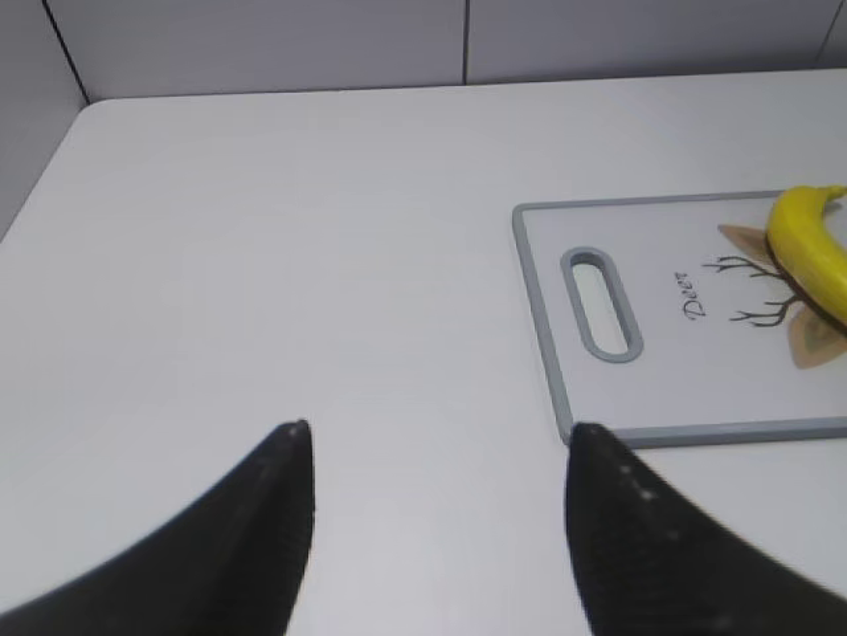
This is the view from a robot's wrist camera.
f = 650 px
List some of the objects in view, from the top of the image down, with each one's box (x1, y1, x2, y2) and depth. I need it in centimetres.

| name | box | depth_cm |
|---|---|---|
| yellow banana | [768, 186, 847, 325] | 45.7 |
| white cutting board | [513, 192, 847, 447] | 41.9 |

